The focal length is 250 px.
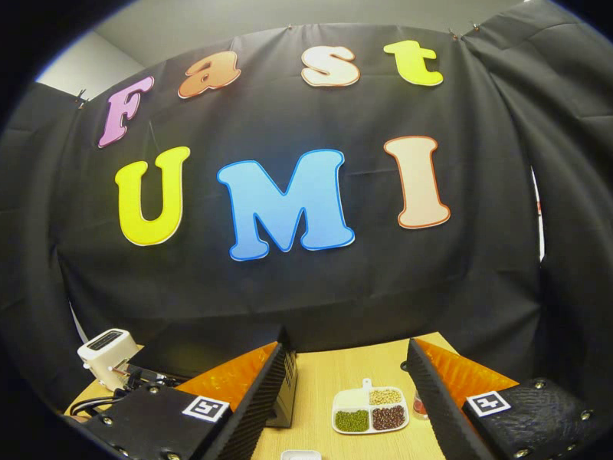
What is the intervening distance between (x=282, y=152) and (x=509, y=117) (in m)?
0.764

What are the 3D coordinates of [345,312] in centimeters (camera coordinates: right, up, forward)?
(10.2, -25.6, 62.8)

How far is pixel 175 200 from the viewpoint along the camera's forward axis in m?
0.614

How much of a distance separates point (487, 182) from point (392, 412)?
2.404ft

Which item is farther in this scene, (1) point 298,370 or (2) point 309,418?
(1) point 298,370

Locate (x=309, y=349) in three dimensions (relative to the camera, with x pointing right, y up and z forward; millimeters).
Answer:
(0, -395, 635)

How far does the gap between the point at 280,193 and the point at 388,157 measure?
312 millimetres

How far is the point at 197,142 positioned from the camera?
0.620 m

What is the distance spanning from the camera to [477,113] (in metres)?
0.565

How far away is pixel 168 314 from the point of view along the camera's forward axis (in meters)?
0.626

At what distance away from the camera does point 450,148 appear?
23.49 inches

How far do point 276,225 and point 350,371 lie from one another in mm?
467

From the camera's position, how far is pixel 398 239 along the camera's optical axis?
61.7 centimetres

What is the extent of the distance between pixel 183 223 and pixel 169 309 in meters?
0.298

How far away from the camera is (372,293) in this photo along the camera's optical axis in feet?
2.044

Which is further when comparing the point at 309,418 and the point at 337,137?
the point at 337,137

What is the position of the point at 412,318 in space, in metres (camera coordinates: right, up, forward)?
(0.303, -0.292, 0.617)

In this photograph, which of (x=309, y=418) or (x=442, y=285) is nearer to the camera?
(x=309, y=418)

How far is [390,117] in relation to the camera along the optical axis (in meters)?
0.610

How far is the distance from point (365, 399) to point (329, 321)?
0.908 feet

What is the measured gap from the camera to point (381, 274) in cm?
62.1
